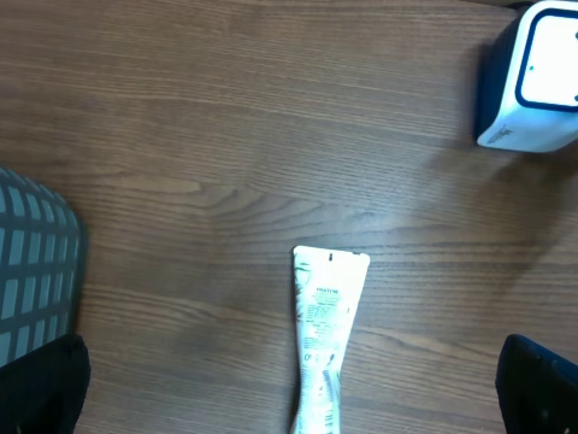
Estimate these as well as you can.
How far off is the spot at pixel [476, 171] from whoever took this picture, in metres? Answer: 0.423 metres
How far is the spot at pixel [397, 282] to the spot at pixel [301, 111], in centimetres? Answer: 21.0 centimetres
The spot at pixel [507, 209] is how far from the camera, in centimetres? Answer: 41.9 centimetres
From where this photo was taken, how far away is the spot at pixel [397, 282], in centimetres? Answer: 41.0 centimetres
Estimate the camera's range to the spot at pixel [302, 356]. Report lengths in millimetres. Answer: 373 millimetres
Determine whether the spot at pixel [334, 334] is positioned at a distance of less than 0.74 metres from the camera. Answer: yes
